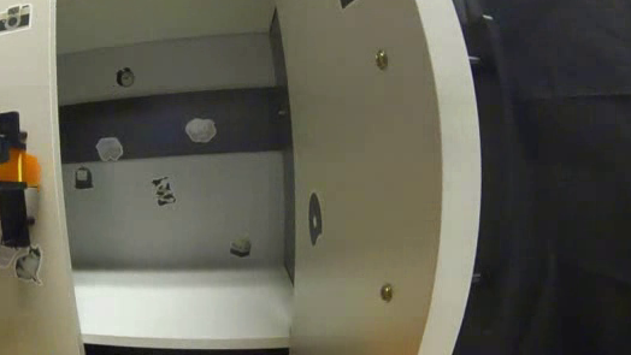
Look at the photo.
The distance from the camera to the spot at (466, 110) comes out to 11 cm.
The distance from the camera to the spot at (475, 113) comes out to 11 cm.
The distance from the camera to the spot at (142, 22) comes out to 43 cm.
